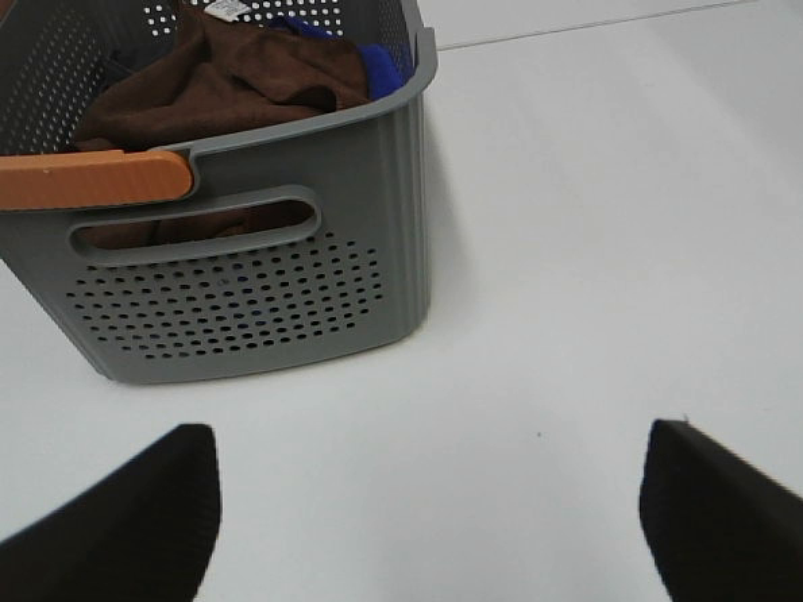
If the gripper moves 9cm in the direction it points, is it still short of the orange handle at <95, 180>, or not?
yep
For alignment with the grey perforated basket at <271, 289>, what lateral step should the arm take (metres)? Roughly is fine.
0.09m to the left
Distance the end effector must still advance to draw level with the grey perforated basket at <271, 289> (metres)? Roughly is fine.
0.25m
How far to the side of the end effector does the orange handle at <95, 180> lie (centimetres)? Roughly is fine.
14cm to the left
